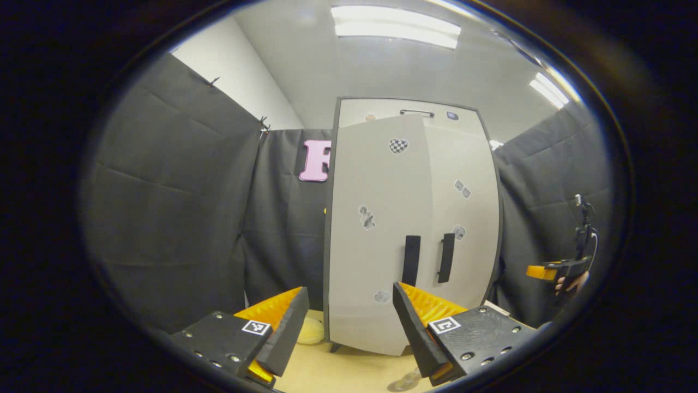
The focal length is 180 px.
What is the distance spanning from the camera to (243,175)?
0.99 m

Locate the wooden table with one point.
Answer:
(349, 374)

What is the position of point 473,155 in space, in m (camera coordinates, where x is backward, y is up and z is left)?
(-0.436, 0.159, -0.399)

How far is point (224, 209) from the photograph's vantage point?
2.675 feet

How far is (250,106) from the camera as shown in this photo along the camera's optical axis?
57.16 inches

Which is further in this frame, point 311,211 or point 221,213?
point 311,211

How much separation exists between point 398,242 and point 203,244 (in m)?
0.90

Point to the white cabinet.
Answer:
(408, 229)

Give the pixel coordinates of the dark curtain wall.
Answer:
[174, 218]

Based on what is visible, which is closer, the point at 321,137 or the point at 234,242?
the point at 234,242

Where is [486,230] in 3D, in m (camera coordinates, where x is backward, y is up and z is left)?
(-0.397, -0.108, -0.416)

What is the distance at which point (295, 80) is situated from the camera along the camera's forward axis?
5.955 ft

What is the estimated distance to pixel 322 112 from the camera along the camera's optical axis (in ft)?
8.53

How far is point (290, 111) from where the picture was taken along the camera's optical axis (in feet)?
7.88

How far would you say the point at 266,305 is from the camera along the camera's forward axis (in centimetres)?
9.6

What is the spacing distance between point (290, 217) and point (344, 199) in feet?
2.13

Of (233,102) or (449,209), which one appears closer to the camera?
(449,209)

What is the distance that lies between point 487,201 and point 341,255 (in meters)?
0.47

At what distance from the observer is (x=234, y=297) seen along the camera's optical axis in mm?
705

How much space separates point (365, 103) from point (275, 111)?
2.00 m
